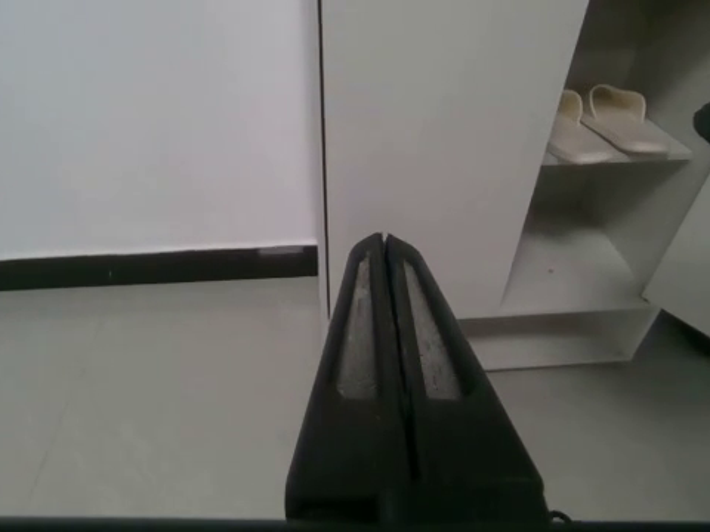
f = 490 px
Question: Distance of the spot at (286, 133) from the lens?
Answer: 28.5 inches

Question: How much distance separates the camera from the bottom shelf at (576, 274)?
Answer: 28.4 inches

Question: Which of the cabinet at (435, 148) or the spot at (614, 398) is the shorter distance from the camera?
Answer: the cabinet at (435, 148)

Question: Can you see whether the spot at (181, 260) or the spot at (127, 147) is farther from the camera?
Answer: the spot at (181, 260)

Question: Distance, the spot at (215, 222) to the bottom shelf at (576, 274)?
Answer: 22.6 inches

